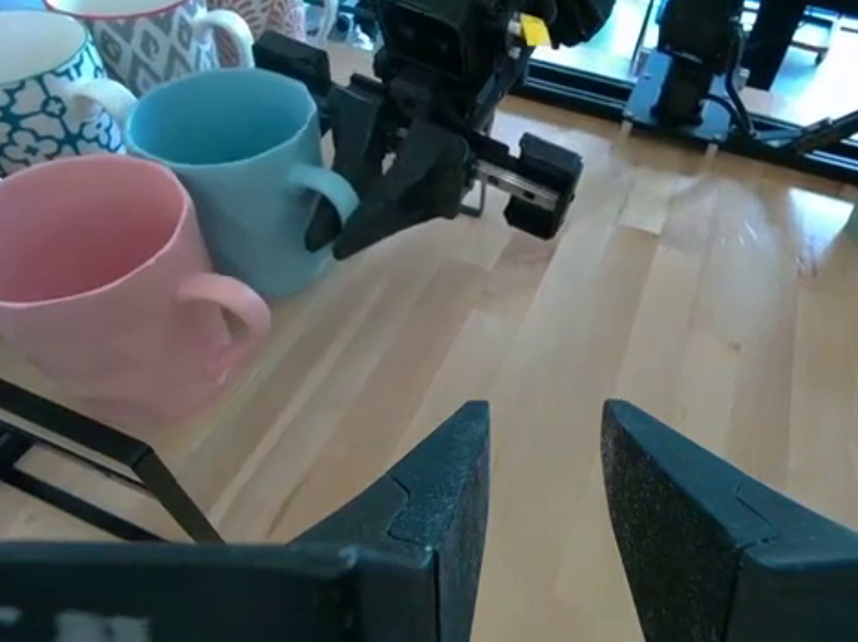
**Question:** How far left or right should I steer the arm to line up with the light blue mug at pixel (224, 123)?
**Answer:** 14.3 cm left

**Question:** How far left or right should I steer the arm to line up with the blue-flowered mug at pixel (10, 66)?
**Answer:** 24.3 cm left

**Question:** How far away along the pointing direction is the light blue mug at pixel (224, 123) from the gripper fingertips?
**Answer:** 21.3 cm

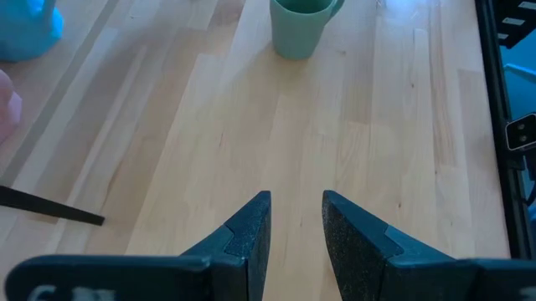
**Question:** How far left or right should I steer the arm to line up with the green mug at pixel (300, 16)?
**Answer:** 2.7 cm right

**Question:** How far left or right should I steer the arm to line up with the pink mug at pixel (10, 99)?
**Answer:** 22.3 cm left

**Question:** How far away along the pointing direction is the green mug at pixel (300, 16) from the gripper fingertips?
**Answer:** 29.5 cm

